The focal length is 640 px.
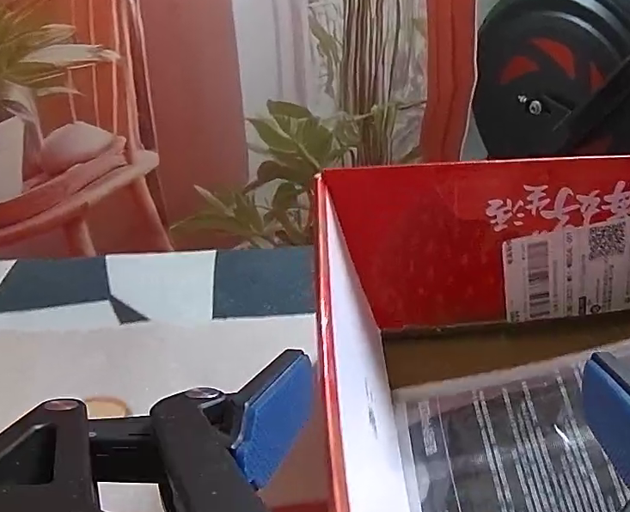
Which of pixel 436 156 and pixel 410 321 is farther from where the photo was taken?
pixel 436 156

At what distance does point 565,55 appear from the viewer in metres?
0.91

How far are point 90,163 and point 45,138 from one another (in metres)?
0.06

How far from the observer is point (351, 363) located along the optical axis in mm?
243

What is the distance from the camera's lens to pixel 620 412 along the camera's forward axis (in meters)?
0.10

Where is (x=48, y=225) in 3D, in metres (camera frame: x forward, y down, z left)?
(0.638, -0.027, 0.283)

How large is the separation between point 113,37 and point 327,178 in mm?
384

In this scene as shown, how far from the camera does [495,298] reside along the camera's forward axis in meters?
0.35

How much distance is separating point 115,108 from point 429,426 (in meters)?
0.47

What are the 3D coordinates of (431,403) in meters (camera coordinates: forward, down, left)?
(0.312, 0.074, -0.056)

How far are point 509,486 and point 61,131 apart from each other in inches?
20.76

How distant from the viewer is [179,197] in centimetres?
71.9

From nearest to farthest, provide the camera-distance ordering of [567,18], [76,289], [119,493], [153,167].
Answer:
1. [119,493]
2. [76,289]
3. [153,167]
4. [567,18]

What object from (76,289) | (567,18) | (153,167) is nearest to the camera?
(76,289)

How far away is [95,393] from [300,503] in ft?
0.47

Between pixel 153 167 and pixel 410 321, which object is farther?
pixel 153 167

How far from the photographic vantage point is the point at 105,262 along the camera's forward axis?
47.7 centimetres

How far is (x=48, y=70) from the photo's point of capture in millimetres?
562

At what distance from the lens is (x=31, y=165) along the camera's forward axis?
1.961ft

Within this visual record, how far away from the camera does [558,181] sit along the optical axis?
0.31 m

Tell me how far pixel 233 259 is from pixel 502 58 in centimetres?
74.3

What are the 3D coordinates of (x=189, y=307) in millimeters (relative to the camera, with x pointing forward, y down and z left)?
(424, 34, 84)

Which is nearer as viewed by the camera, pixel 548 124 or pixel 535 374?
pixel 535 374
